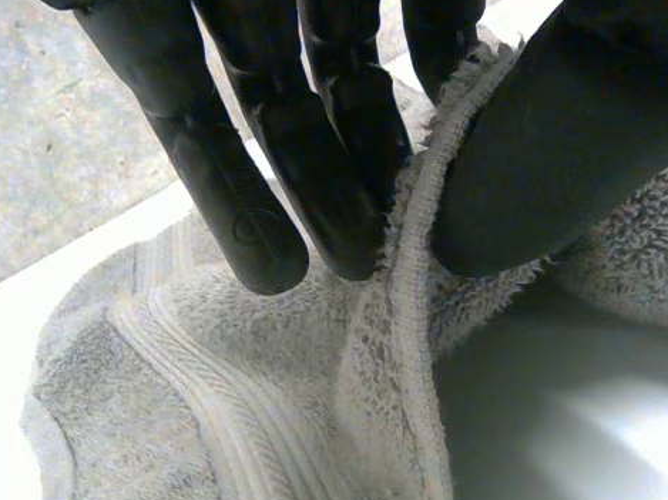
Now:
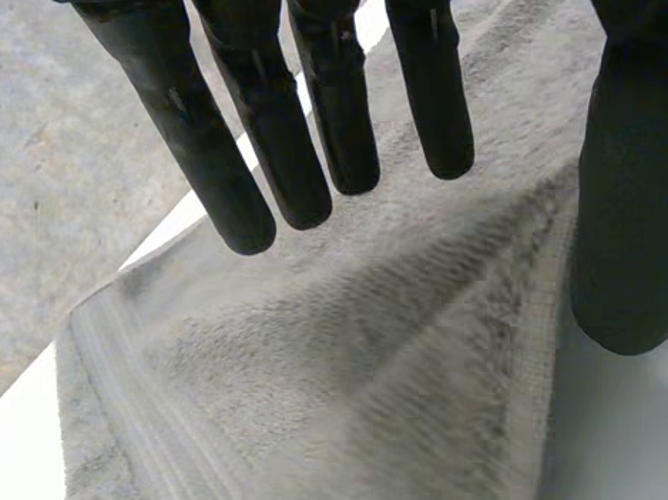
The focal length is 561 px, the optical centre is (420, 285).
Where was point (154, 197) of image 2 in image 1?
[159, 168]
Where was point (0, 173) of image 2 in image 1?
[26, 110]
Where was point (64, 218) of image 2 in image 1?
[70, 165]
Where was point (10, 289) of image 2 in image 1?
[1, 214]
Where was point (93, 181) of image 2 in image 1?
[107, 140]
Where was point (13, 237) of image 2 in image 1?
[19, 169]
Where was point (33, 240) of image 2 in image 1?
[36, 176]
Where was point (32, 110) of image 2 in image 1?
[72, 64]
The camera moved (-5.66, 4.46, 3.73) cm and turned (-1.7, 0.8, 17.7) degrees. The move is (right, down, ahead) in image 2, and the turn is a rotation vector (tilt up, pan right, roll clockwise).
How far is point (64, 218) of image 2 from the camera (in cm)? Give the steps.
Match in image 1: (70, 165)
Lens distortion: small
Without the rotation = (70, 165) rotated by (1.7, -0.8, -17.7) degrees = (35, 262)
Parallax in y = 262 - 218 = 44 px
Pixels from centre = 262 - 285 = -23 px
Depth = (focal length * move down - pixels from centre * move ahead) / parallax = (561 * 4.46 - (-23) * 3.73) / 44 = (2502.06 - (-85.79)) / 44 = 2587.85 / 44 = 58.8 cm
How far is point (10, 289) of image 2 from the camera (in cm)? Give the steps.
Match in image 1: (1, 214)
Lens distortion: small
Without the rotation = (1, 214) rotated by (1.7, -0.8, -17.7) degrees = (-16, 330)
Parallax in y = 330 - 289 = 41 px
Pixels from centre = 330 - 285 = 45 px
Depth = (focal length * move down - pixels from centre * move ahead) / parallax = (561 * 4.46 - 45 * 3.73) / 41 = (2502.06 - 167.85) / 41 = 2334.21 / 41 = 56.9 cm
